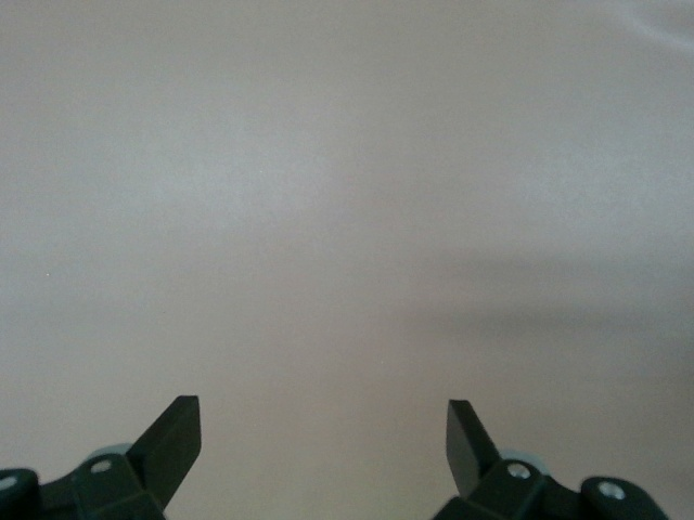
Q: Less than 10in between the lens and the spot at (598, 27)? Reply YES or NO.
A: NO
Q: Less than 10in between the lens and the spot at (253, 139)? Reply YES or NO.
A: NO
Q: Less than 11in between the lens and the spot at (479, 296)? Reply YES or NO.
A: NO
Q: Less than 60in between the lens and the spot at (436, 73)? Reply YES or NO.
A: YES
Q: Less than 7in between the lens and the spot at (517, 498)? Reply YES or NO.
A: YES
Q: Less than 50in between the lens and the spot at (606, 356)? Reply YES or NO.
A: YES
